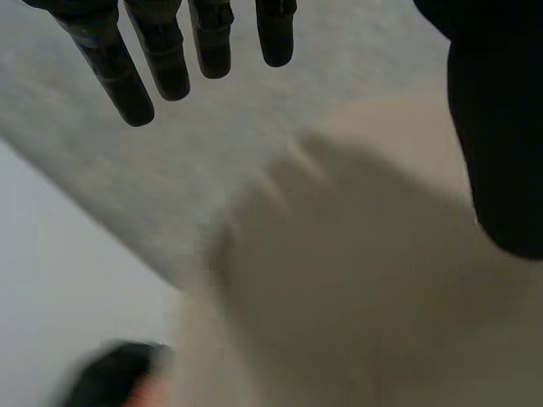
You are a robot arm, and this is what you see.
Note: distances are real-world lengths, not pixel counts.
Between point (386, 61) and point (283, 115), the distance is 165 millimetres.
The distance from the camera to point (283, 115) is 524 millimetres.
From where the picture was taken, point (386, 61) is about 532 millimetres away.
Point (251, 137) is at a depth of 523 millimetres.
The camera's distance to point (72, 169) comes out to 496 millimetres.
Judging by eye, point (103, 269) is 454 millimetres from the camera.
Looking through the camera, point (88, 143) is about 493 millimetres away.
